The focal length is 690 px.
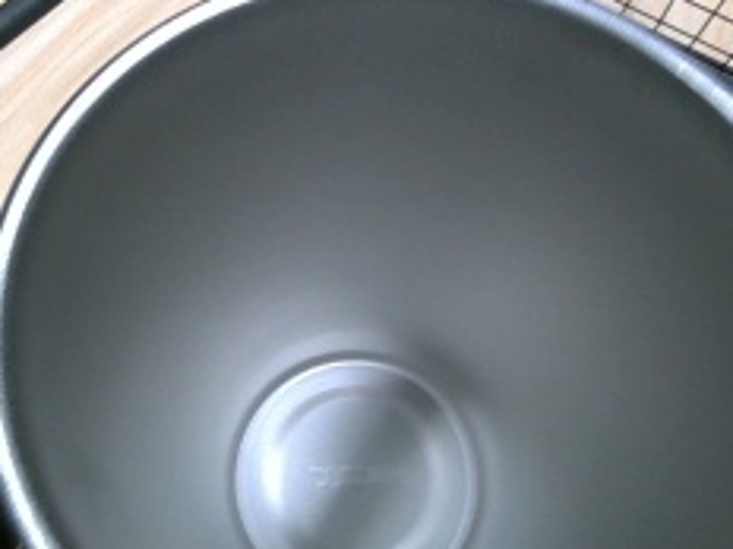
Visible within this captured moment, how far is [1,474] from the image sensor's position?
0.168 feet

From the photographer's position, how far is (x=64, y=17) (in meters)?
0.235

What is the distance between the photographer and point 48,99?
0.219m

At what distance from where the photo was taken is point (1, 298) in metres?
0.058

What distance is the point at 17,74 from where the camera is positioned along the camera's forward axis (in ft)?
0.730

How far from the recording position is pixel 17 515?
0.164 ft

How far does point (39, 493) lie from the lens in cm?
5.3

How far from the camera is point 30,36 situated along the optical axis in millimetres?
230

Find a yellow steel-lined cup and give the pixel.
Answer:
[424, 317]
